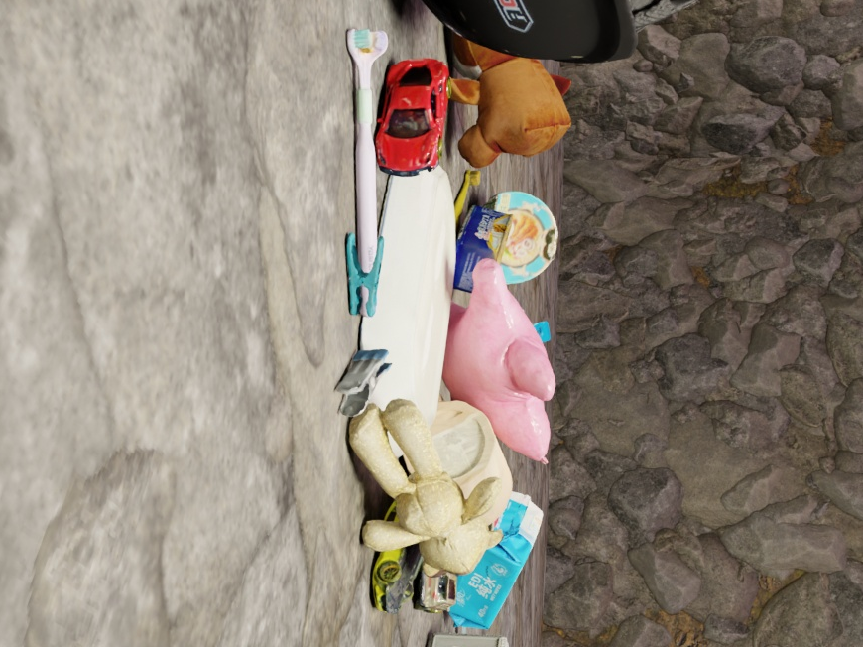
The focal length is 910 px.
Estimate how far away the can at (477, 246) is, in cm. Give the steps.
Edge pixels: (492, 210), (463, 292)
Real size ≈ 9.3 cm
Apparent size = sqrt((492 - 463)^2 + (292 - 210)^2) = 87 px
Depth = focal length * real size / apparent size = 910 * 9.3 / 87 = 97.3 cm
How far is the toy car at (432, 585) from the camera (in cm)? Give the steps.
Edge pixels: (426, 564), (426, 612)
Real size ≈ 4.4 cm
Apparent size = 612 - 564 = 48 px
Depth = focal length * real size / apparent size = 910 * 4.4 / 48 = 83.4 cm
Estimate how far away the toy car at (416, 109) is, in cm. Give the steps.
Edge pixels: (421, 58), (402, 176)
Real size ≈ 8.7 cm
Apparent size = sqrt((421 - 402)^2 + (176 - 58)^2) = 120 px
Depth = focal length * real size / apparent size = 910 * 8.7 / 120 = 66.0 cm
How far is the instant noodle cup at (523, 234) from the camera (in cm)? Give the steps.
Edge pixels: (508, 191), (529, 280)
Real size ≈ 11.6 cm
Apparent size = sqrt((529 - 508)^2 + (280 - 191)^2) = 91 px
Depth = focal length * real size / apparent size = 910 * 11.6 / 91 = 116.0 cm
